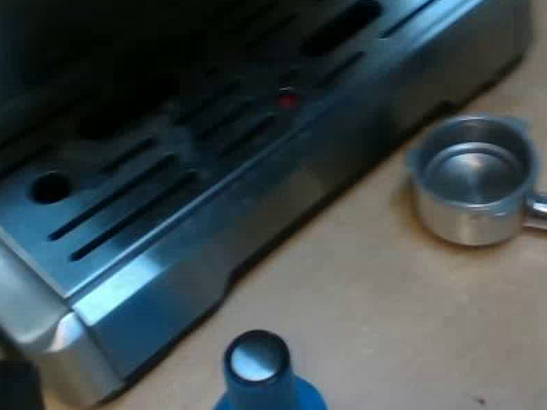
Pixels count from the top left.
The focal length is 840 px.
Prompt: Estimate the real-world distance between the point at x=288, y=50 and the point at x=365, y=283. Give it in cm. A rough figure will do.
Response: Just about 13 centimetres.

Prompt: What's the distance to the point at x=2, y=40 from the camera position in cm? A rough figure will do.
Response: That's 39 centimetres.

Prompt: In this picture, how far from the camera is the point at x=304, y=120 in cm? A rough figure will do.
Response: I'd say 40 centimetres.

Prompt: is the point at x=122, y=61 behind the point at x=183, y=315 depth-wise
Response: yes

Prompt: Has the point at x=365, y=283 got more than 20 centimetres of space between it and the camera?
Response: yes

